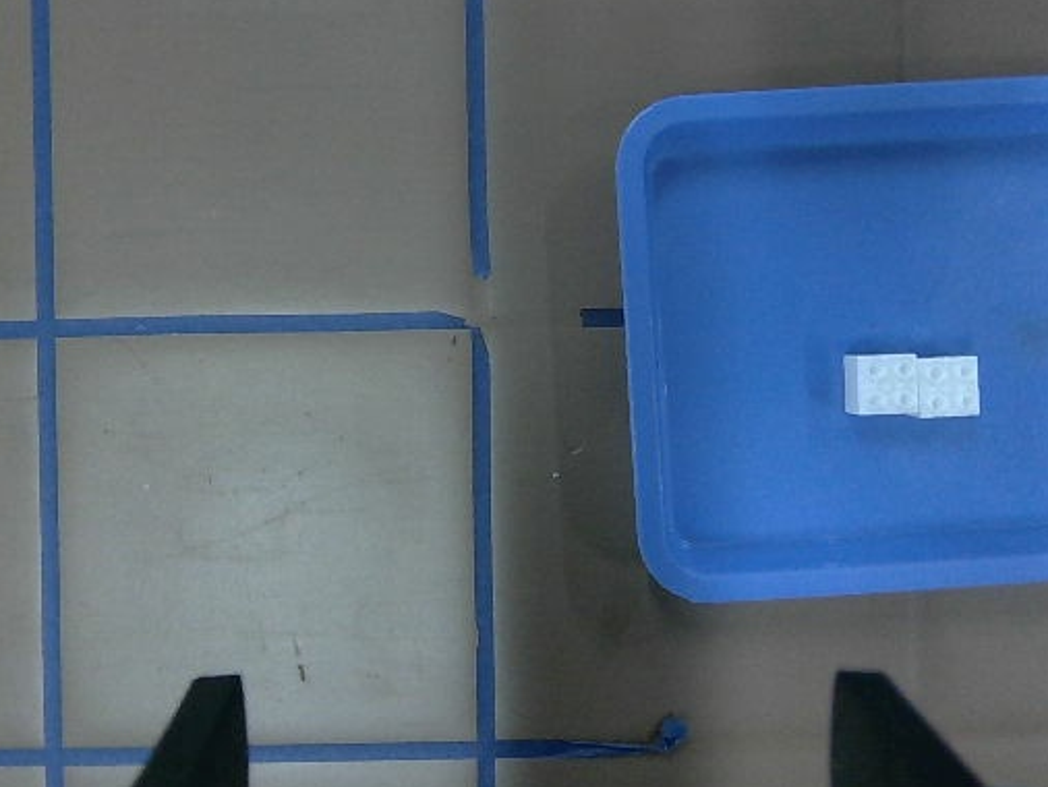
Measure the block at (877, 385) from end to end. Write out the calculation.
Real span ≈ 3.7 cm
Endpoints: (846, 385), (916, 385)
Apparent span = 916 − 846 = 70 px
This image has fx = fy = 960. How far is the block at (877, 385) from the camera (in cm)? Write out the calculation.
Distance = focal length × real span ÷ apparent span = 960 × 3.7 ÷ 70 = 50.7 cm
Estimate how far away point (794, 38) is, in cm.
53.5
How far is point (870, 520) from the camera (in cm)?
53.3
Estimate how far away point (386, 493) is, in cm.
53.3
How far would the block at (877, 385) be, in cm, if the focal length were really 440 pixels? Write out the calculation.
Distance = focal length × real span ÷ apparent span = 440 × 3.7 ÷ 70 = 23.3 cm
